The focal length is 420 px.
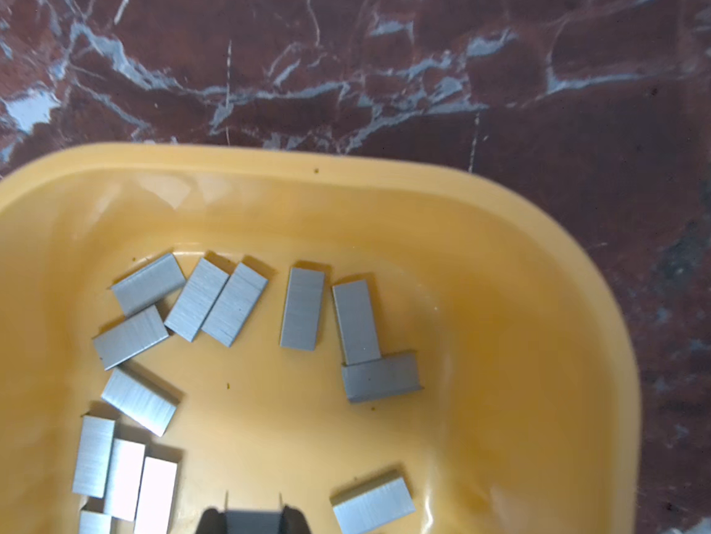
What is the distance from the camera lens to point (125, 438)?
0.455 feet

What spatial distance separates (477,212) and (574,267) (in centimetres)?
2.3

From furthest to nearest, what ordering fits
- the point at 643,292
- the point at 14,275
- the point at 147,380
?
1. the point at 643,292
2. the point at 147,380
3. the point at 14,275

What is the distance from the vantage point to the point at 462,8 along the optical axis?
0.573 ft

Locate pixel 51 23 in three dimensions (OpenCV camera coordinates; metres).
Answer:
(-0.119, -0.091, 0.144)

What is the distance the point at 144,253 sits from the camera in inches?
5.63

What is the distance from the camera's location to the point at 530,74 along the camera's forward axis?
0.178 metres

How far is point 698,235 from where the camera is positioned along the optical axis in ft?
0.612

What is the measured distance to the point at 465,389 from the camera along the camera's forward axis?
0.524ft

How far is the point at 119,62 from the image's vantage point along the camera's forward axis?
0.488ft

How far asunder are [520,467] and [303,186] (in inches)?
3.83

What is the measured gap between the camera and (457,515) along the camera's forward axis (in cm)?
16.0

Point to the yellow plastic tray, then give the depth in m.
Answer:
(311, 163), 0.095 m

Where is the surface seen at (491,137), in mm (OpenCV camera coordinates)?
(46, -44, 174)

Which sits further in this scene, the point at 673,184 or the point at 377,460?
the point at 673,184

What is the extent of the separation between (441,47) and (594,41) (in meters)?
0.054

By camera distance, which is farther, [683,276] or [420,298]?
[683,276]

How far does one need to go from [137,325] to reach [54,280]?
0.032 meters
